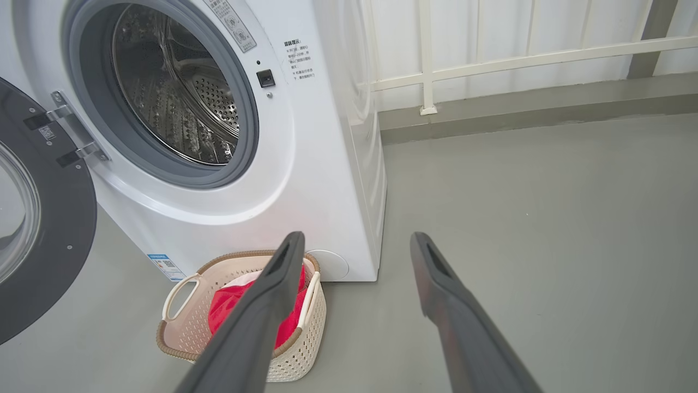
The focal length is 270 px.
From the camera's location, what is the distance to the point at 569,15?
1011 mm

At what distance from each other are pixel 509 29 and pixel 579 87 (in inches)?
16.42

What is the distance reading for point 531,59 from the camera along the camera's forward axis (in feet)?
3.509

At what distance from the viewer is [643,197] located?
0.664m

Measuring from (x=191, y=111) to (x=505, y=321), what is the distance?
3.179ft

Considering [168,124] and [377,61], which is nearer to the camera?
[168,124]

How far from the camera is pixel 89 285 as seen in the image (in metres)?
0.884

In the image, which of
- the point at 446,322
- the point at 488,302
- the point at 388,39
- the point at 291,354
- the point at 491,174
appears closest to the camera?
the point at 446,322

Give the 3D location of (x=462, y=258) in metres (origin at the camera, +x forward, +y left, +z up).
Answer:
(0.643, -0.273, -0.095)

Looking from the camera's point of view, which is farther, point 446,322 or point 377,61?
point 377,61

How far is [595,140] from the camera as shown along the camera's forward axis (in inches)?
35.96

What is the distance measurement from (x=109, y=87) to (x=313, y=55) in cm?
43.6

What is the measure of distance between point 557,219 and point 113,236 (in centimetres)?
158.0

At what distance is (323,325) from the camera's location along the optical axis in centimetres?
54.9

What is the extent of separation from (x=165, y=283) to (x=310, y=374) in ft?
1.899

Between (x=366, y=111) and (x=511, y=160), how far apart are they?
2.019 feet

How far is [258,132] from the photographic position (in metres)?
0.441

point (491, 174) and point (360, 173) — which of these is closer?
point (360, 173)

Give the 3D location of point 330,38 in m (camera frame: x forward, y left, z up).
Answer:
(0.356, 0.025, 0.242)

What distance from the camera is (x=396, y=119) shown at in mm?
1252

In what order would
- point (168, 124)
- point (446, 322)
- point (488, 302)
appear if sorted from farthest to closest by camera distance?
point (168, 124), point (488, 302), point (446, 322)

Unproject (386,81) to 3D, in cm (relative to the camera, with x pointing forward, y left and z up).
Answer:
(119.4, -17.0, 61.5)

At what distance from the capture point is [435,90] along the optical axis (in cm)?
130.1
